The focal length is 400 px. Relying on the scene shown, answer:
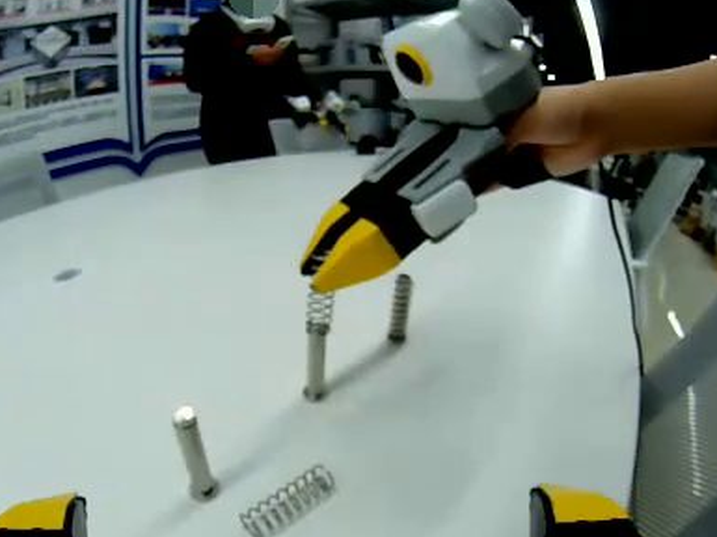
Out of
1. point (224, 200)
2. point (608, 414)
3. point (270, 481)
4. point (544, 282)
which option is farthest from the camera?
point (224, 200)

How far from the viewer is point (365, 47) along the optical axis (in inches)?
93.83

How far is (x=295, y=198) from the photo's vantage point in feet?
2.529

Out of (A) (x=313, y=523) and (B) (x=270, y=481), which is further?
(B) (x=270, y=481)

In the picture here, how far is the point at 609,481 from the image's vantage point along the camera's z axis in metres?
0.191

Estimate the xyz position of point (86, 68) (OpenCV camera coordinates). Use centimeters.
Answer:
(-137.9, -113.5, 154.3)

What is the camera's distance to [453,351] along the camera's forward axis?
0.320 metres

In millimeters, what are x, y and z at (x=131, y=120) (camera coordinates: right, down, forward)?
(-1251, -890, 1875)

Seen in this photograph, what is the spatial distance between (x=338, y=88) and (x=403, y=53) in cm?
313.0

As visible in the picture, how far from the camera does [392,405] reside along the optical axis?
255 mm

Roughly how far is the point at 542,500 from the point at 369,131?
263.0 cm

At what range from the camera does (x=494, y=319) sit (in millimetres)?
375

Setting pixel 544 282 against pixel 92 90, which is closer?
pixel 544 282

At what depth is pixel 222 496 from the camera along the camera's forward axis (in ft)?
0.571

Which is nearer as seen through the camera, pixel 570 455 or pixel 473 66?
pixel 473 66

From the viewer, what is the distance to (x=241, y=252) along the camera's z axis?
0.493 metres

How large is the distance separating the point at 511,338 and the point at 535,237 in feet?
1.237

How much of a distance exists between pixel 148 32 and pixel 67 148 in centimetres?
81.9

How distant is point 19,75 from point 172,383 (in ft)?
6.890

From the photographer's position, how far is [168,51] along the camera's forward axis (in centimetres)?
190.8

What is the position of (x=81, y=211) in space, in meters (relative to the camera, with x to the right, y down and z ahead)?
(-0.597, -0.143, 0.704)

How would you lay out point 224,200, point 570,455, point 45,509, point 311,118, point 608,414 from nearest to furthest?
point 45,509
point 570,455
point 608,414
point 224,200
point 311,118

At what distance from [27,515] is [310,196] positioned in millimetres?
773
